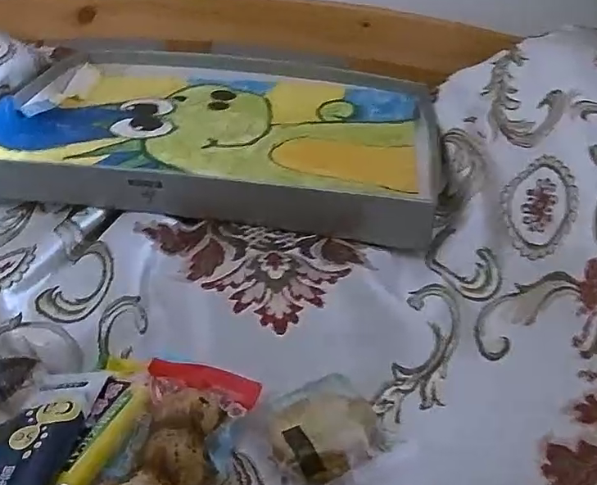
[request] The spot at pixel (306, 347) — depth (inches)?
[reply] The spot at pixel (306, 347) sits about 12.8 inches away.
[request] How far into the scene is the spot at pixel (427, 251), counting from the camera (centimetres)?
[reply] That's 37.6 centimetres.
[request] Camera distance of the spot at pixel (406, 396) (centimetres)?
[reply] Estimated at 30.9 centimetres.
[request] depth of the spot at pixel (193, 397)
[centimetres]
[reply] 27.3 centimetres.
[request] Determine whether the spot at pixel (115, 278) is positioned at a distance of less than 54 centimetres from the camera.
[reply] Yes.
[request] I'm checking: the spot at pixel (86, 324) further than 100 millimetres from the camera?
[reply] Yes.
